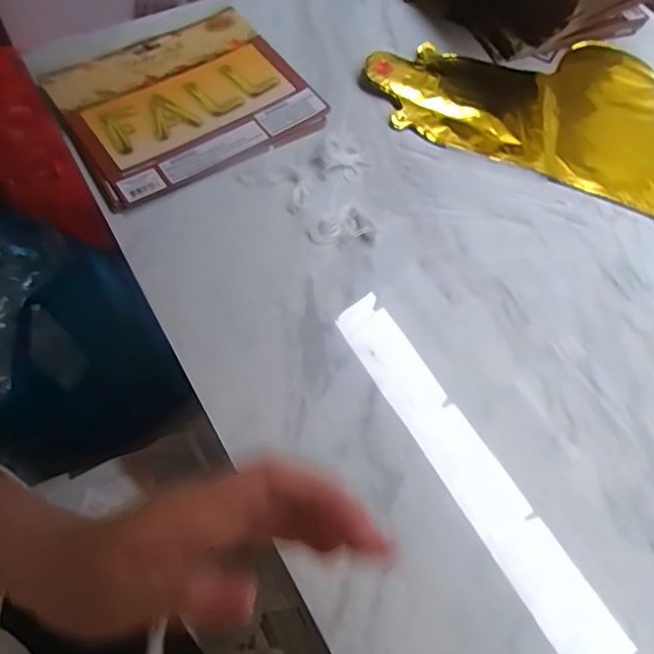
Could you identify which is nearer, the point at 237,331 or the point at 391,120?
the point at 237,331

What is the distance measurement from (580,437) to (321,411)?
17.2 cm

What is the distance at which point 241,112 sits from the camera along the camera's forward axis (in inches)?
19.20

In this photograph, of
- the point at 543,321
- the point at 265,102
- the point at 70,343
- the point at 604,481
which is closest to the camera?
the point at 604,481

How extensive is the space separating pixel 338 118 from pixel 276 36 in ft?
0.470

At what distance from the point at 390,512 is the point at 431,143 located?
31.5cm

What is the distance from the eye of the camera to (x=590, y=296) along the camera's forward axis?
1.437 ft

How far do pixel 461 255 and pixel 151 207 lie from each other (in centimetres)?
24.4

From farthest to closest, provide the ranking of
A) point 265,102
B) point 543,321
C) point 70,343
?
point 70,343 > point 265,102 > point 543,321

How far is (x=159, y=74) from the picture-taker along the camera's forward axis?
50.9cm

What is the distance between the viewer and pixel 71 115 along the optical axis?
477 millimetres

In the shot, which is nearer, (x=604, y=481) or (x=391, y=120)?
(x=604, y=481)

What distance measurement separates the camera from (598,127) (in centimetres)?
51.3

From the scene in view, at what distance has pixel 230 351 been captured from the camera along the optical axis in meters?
0.399

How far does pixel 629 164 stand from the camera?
1.629ft

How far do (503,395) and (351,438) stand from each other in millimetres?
111

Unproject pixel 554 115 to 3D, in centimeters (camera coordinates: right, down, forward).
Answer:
(20.8, -19.3, 51.6)

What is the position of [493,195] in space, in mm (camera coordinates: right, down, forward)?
(138, -109, 469)

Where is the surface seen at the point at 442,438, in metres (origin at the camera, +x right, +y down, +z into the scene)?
(0.076, 0.073, 0.374)

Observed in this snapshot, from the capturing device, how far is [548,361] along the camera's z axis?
410 mm

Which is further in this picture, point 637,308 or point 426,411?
point 637,308

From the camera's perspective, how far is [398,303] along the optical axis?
413 millimetres

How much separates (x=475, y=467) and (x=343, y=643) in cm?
13.0
